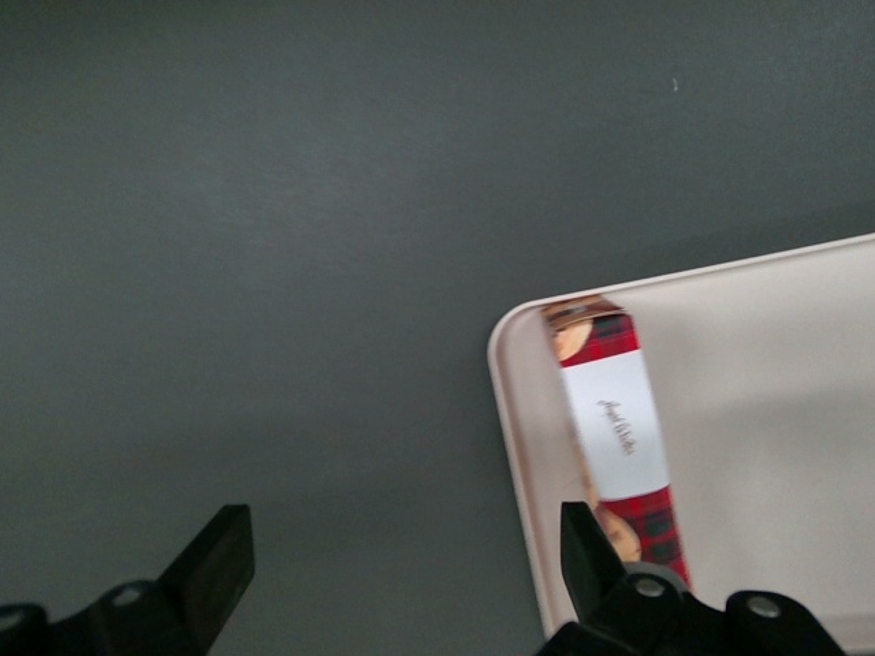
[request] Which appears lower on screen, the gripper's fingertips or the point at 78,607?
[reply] The point at 78,607 is lower in the frame.
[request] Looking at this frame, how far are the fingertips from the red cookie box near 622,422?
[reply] I'd put it at 13.4 cm.
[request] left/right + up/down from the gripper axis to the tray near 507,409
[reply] In the gripper frame, pointing the fingers straight at the tray near 507,409 calls for a shift of 5.6 cm to the right and 2.5 cm down.
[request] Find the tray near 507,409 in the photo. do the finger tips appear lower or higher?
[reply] The finger tips are lower in the photo.
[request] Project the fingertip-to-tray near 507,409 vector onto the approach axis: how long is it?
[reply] That'd be 17.8 cm.
